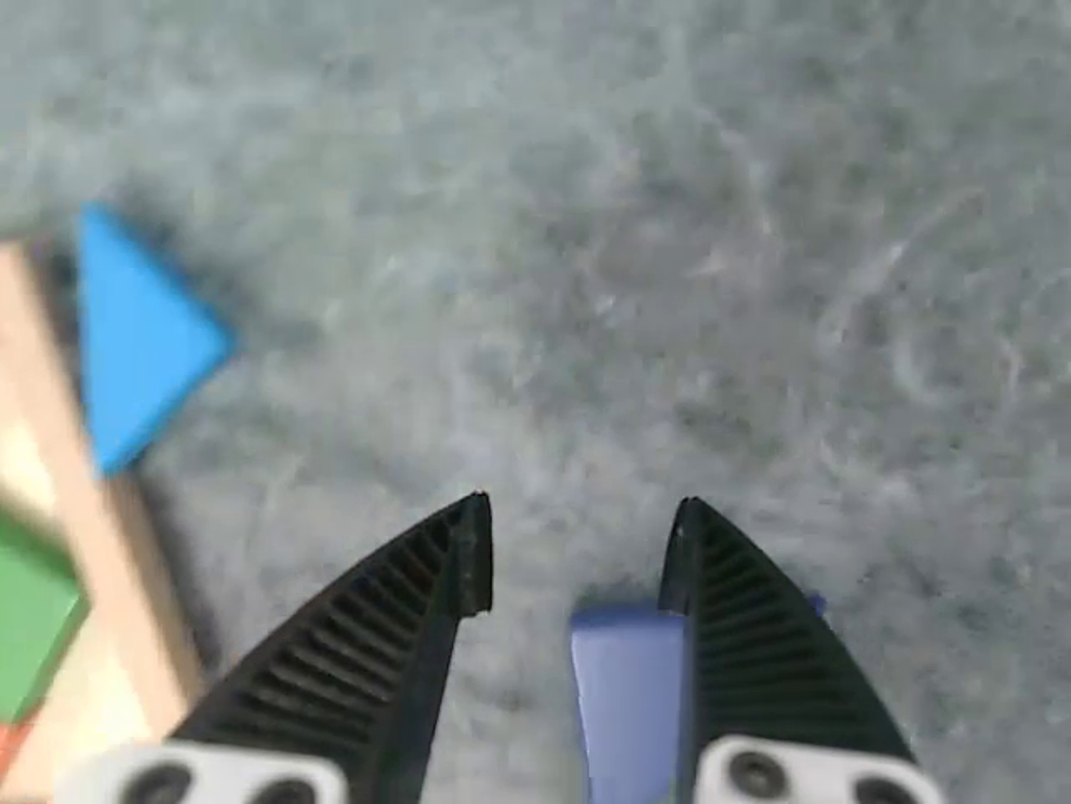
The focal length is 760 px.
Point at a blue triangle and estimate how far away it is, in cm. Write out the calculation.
Location: (133, 334)
Edges: (81, 338), (228, 334)
Size in the image = √((228 - 81)² + (338 - 334)²) = 147 px
True size ≈ 2.6 cm
Depth = focal length × true size / size in the image = 760 × 2.6 / 147 = 13.4 cm
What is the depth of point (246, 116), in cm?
13.4
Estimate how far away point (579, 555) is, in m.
0.149
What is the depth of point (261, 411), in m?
0.147
